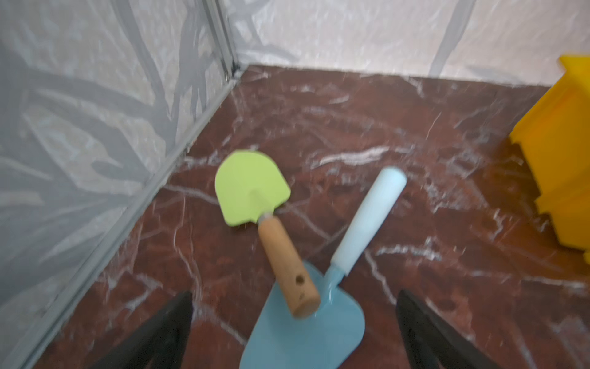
Lateral shift needed to align the end effector with the blue trowel at pixel (306, 335)? Round it.

1 cm to the right

Please tell me the depth of the blue trowel at pixel (306, 335) as seen from the camera. Round it.

14 cm

Does the green trowel at pixel (252, 187) appear on the left or right relative to the tool tip?

left

For the tool to point directly at the blue trowel at pixel (306, 335), does it move up or down in the camera picture?

down

Determine the axial distance between the fingertips and the green trowel at pixel (252, 187). Round it.

14 cm

